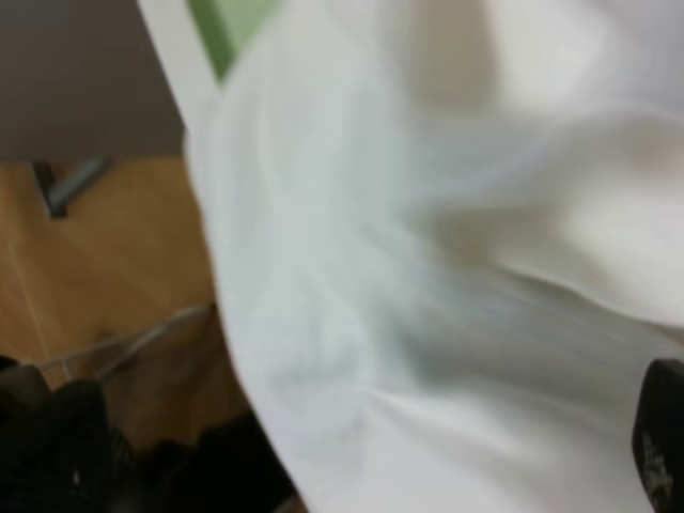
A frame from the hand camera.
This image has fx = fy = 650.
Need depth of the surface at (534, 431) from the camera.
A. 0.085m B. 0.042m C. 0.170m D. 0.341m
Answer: C
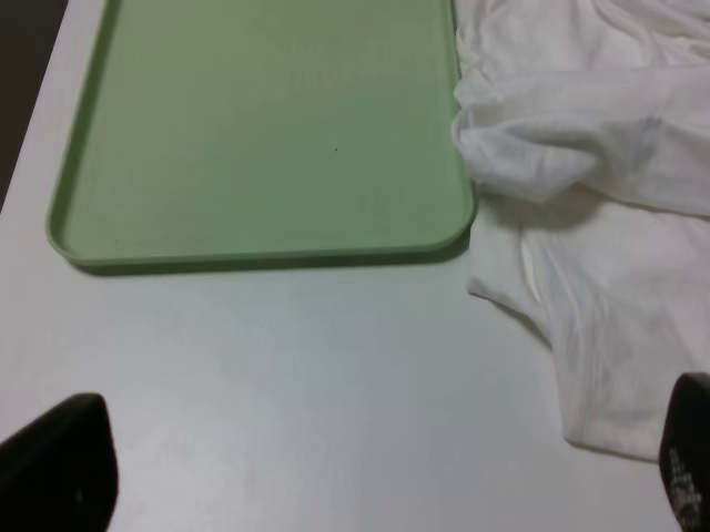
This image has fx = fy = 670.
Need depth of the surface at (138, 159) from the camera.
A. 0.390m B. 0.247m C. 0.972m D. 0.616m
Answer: A
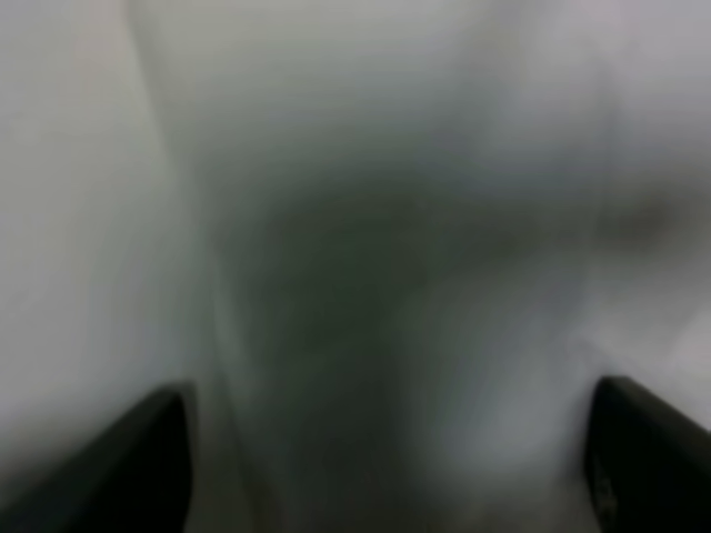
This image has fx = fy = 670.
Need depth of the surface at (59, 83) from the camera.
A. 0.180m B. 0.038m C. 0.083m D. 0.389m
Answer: C
